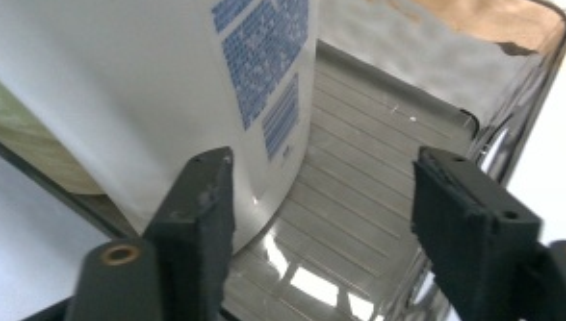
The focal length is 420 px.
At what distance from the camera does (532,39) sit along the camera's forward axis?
16.7 cm

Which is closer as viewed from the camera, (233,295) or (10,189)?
(233,295)

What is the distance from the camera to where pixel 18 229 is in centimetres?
19.4

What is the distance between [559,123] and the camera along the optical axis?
8.37 inches

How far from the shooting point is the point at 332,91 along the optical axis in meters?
0.223

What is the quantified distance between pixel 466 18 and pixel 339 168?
0.087 metres

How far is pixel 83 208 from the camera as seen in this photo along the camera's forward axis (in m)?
0.186

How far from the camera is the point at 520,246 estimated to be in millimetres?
71

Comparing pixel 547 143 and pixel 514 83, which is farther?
pixel 547 143

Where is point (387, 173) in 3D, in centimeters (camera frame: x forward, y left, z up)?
(20.2, -5.1, -0.6)

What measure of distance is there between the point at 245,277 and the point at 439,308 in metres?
0.104

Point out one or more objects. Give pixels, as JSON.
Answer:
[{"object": "white bottle", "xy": [122, 49]}]

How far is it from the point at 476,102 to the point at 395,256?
87 millimetres

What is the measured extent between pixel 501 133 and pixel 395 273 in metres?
0.072

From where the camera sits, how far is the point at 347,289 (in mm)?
178

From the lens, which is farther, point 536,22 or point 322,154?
point 322,154

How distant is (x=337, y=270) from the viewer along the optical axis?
18.2 centimetres

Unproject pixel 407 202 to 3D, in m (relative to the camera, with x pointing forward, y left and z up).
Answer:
(0.195, -0.058, -0.020)
